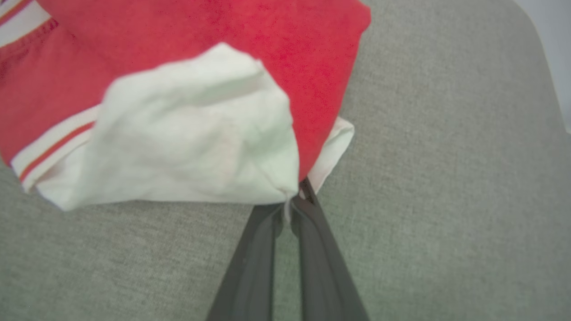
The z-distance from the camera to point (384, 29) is 6 inches.
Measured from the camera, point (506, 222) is 5 inches away.
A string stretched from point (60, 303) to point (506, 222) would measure 10 inches.
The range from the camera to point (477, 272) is 5 inches.
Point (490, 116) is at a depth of 6 inches.
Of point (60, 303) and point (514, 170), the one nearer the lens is point (60, 303).
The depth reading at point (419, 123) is 6 inches.
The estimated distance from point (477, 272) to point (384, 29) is 7 inches.
